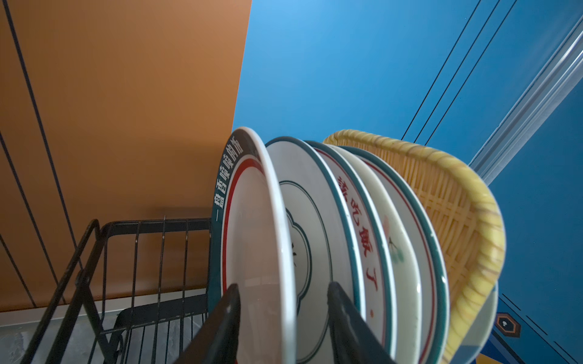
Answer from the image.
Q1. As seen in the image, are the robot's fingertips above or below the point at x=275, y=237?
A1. Below

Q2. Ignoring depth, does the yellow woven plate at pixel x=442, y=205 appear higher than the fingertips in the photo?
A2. Yes

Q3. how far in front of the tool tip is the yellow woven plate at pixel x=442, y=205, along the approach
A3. About 0.061 m

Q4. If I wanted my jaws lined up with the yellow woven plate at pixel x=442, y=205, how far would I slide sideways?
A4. 0.111 m right

